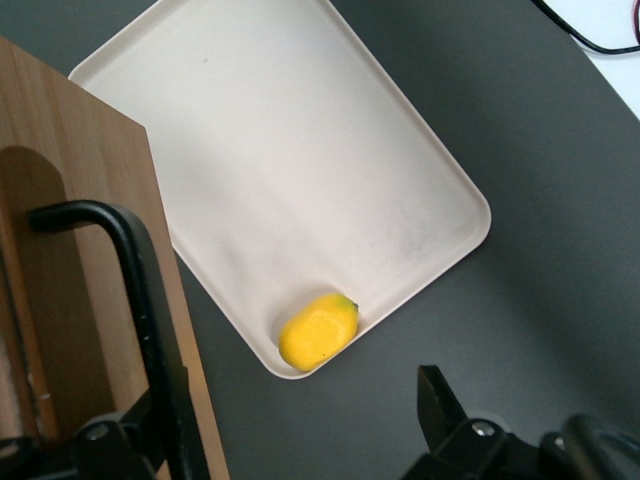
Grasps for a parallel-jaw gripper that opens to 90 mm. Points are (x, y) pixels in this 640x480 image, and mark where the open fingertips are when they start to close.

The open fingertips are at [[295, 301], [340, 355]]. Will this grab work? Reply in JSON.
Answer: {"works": true}

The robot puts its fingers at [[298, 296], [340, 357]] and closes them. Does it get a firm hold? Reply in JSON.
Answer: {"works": true}

